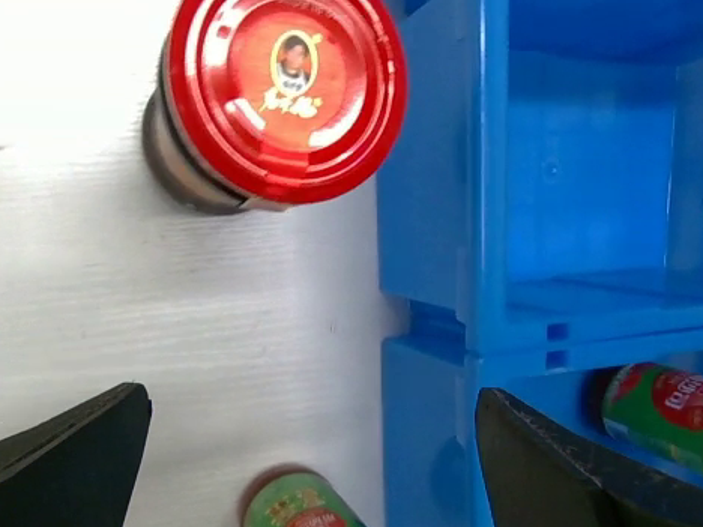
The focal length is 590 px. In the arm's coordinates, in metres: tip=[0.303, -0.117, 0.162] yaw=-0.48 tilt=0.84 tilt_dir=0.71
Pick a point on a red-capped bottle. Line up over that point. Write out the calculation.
Red-capped bottle: at (274, 87)
Going straight down, the gripper lands at: (204, 333)
Gap right in the picture ≈ -0.004 m
Gap up in the picture ≈ 0.079 m
Picture right, in the arm's axes = (cos(yaw), sin(yaw)) = (cos(-0.48), sin(-0.48)) = (0.887, -0.462)
Picture up, in the arm's axes = (-sin(yaw), cos(yaw)) = (0.462, 0.887)
Move = gap right · picture right + gap up · picture up = -0.004 · (0.887, -0.462) + 0.079 · (0.462, 0.887) = (0.033, 0.072) m
Target = tip + move = (0.303, -0.117) + (0.033, 0.072) = (0.336, -0.045) m
Distance to move = √(0.033² + 0.072²) = 0.079 m
Lined up before the move (within 0.02 m)? 0.079 ≥ 0.02, so no
